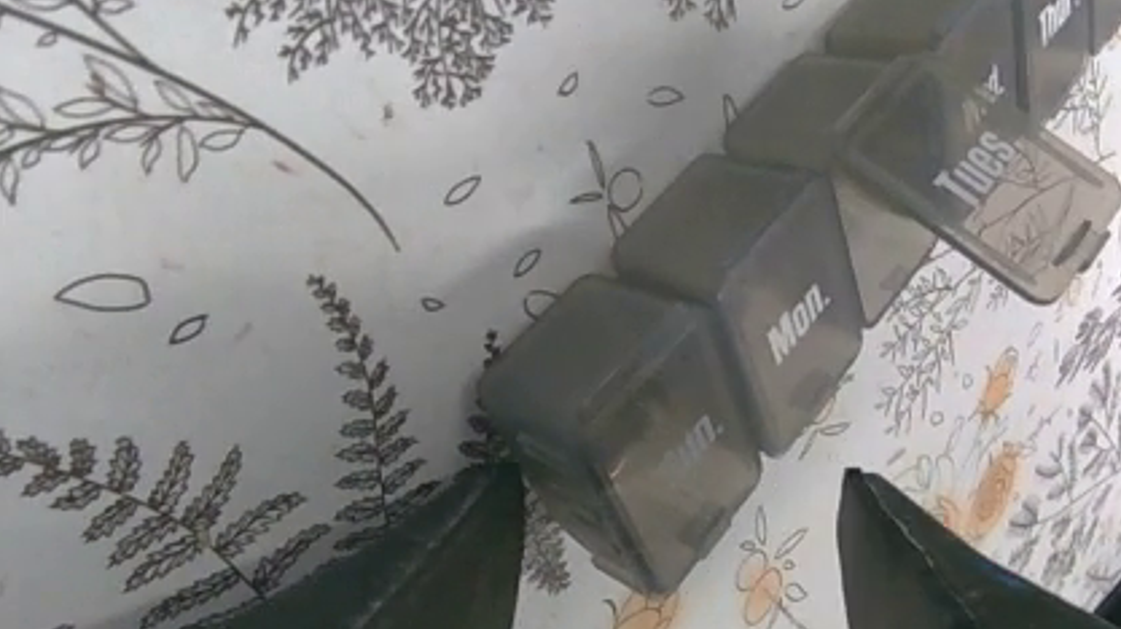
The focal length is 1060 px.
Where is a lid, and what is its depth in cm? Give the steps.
Position in the image: (955, 159)
Opposite edges: (869, 97), (1094, 254)
Apparent span = sqrt((1094 - 869)**2 + (254 - 97)**2) = 274 px
Actual span ~ 4.3 cm
Depth = focal length * actual span / apparent span = 1060 * 4.3 / 274 = 16.6 cm
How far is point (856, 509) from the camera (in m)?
0.14
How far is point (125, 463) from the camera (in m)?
0.11
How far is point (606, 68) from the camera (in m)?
0.14
